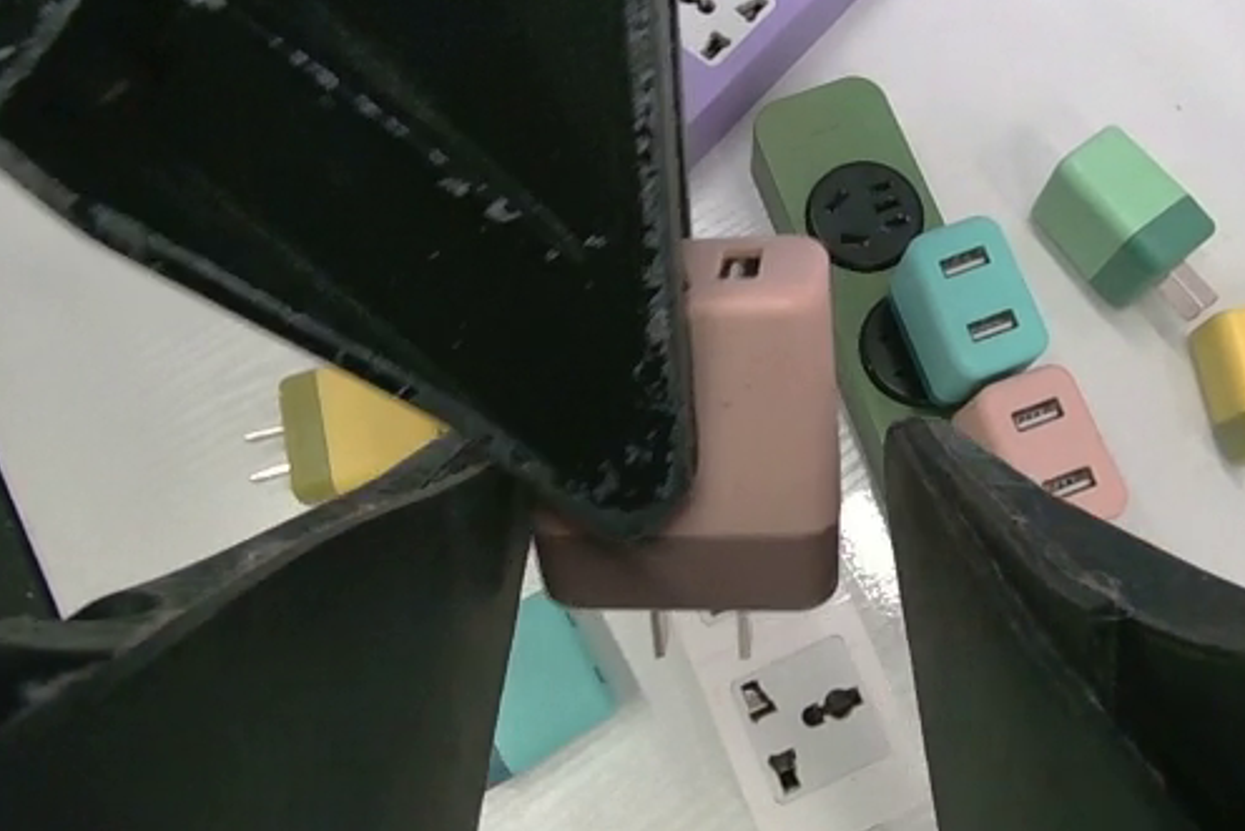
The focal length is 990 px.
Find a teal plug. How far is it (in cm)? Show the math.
Pixel: (962, 300)
Opposite edges: (927, 232), (996, 377)
Size in pixels = √((996 − 927)² + (377 − 232)²) = 161 px
Actual size ≈ 4.1 cm
Distance from the camera = focal length × actual size ÷ size in pixels = 990 × 4.1 ÷ 161 = 25.2 cm
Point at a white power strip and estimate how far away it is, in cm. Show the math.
Pixel: (806, 714)
Opposite edges: (723, 745), (884, 674)
Size in pixels = √((884 − 723)² + (745 − 674)²) = 176 px
Actual size ≈ 4.7 cm
Distance from the camera = focal length × actual size ÷ size in pixels = 990 × 4.7 ÷ 176 = 26.4 cm
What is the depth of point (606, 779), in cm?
28.9
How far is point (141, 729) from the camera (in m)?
0.05
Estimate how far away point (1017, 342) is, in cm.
24.5
